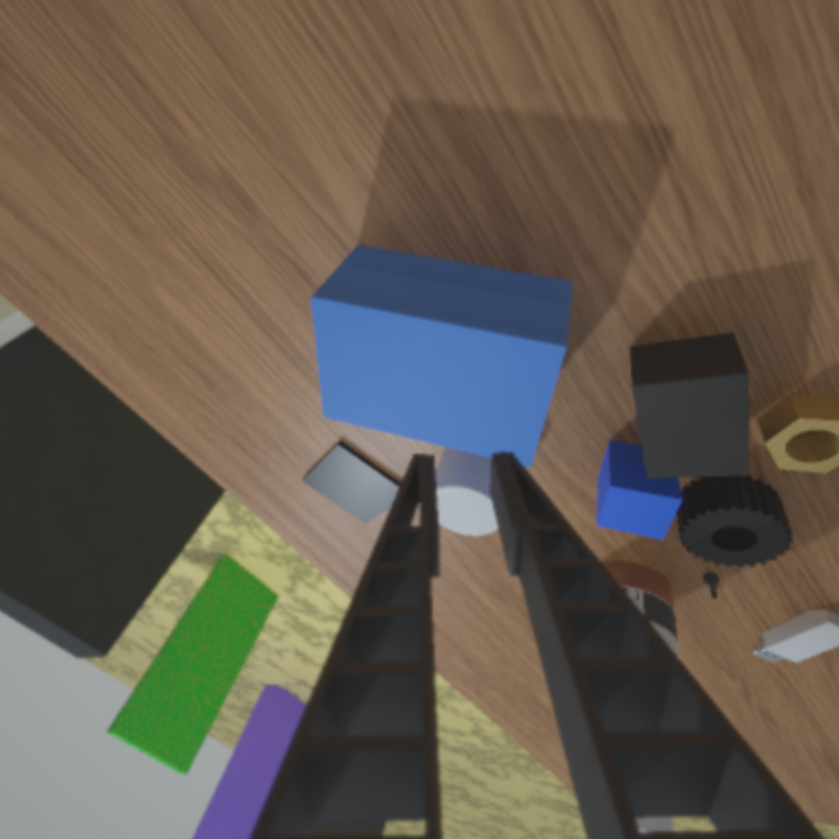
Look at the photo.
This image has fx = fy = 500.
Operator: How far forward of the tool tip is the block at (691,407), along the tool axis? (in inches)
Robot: The block at (691,407): 2.1 inches.
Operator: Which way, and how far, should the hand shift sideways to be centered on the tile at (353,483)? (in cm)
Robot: Close to 4.7 centimetres left.
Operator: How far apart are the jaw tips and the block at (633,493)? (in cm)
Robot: Around 11.6 centimetres to the block at (633,493).
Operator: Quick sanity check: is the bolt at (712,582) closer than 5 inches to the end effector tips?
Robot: No.
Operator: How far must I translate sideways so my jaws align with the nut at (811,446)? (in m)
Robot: Probably 0.140 metres right.
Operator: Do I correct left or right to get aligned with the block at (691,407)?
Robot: Right, no doubt.
